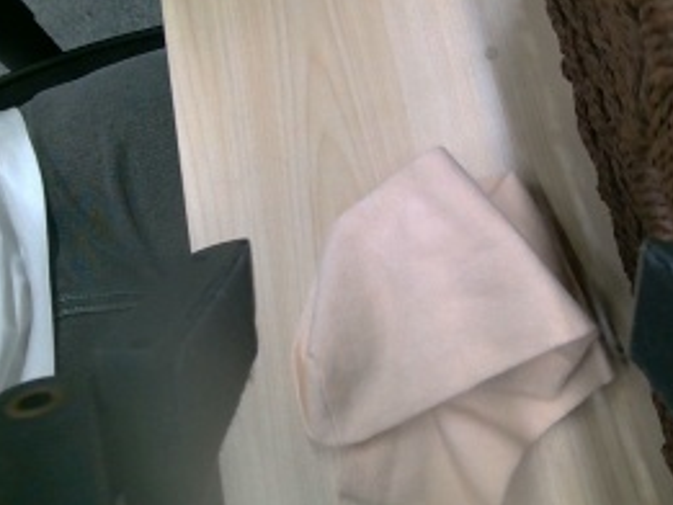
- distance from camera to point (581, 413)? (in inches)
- That's 8.0 in.
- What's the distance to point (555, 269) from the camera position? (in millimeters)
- It's 210 mm away.
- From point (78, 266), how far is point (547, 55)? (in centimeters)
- Looks like 28.4 cm.
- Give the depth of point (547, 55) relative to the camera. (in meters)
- Close to 0.230 m.
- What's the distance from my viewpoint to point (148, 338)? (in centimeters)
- Point (148, 338) sits about 7.1 cm away.
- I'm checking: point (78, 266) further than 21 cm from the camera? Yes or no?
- yes
